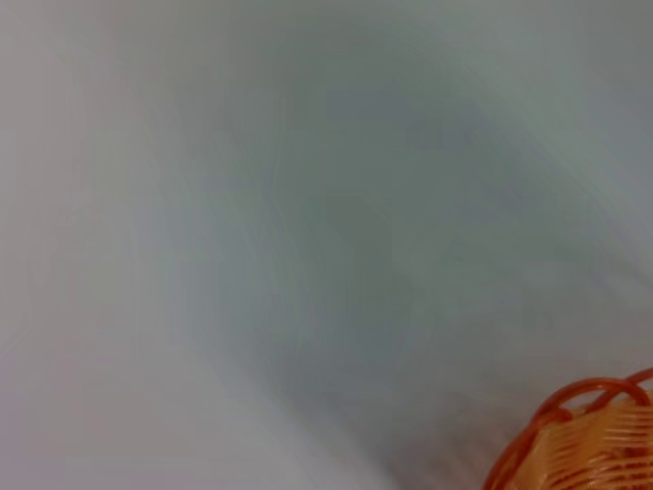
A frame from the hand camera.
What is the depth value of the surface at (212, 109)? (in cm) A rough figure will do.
25 centimetres
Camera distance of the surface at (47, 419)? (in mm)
212 millimetres
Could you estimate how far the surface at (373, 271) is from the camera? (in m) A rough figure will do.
0.24 metres
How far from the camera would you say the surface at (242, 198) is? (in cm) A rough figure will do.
24 centimetres
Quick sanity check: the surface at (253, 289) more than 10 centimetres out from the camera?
Yep
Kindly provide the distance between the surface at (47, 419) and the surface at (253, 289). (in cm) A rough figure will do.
8 centimetres
